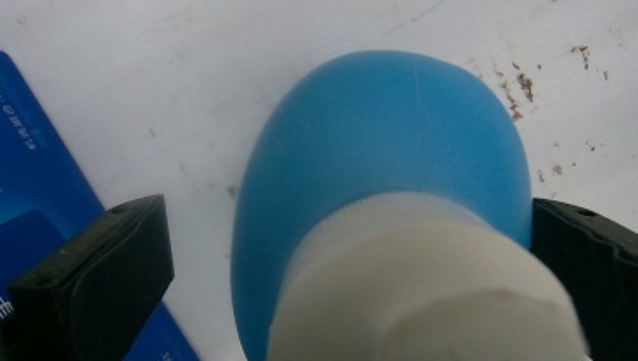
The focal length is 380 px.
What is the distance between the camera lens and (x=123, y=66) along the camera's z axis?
8.28 inches

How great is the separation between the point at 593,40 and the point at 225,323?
279 mm

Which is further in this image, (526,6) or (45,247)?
(526,6)

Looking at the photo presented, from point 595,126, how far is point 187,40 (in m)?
0.24

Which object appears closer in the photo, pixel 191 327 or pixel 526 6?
pixel 526 6

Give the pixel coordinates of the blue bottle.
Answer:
(381, 175)

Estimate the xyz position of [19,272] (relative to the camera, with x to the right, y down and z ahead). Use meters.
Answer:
(-0.129, 0.039, 0.155)

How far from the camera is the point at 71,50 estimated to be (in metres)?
0.21

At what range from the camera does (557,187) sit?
23.0cm

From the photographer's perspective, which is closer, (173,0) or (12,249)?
(12,249)

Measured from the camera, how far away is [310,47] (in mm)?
209

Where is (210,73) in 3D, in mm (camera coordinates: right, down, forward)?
(-62, -61, 212)

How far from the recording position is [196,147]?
221 millimetres

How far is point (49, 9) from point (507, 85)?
260mm

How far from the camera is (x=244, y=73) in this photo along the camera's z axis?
0.696ft

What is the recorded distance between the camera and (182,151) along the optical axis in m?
0.22

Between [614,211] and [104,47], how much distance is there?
0.32 metres

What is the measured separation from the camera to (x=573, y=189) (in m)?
0.23
